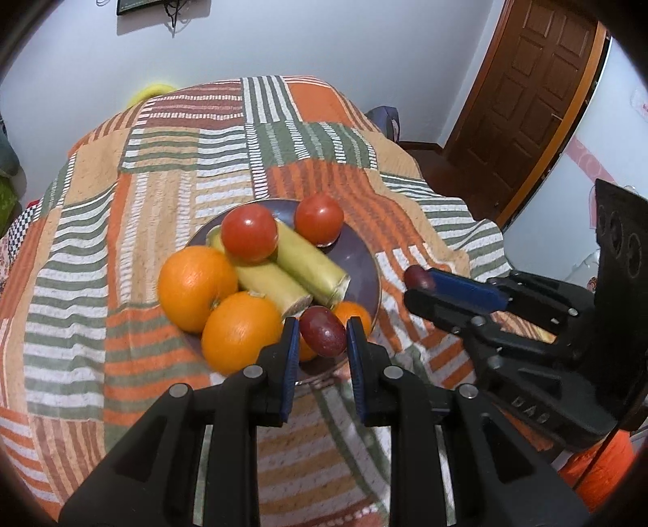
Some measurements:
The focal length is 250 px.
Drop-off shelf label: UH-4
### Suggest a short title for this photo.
Robot Grippers Reaching for Fruit

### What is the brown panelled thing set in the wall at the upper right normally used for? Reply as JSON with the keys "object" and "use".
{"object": "door", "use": "closing off or giving access to a room"}

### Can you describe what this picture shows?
Black robot grippers reach toward a dark plate of produce on a table covered with a striped patchwork cloth, with a white wall and a brown door behind.

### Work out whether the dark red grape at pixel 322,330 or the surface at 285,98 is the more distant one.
the surface at 285,98

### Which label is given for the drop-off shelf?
The drop-off shelf label is UH-4.

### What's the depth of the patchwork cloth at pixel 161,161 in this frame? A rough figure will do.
27 cm

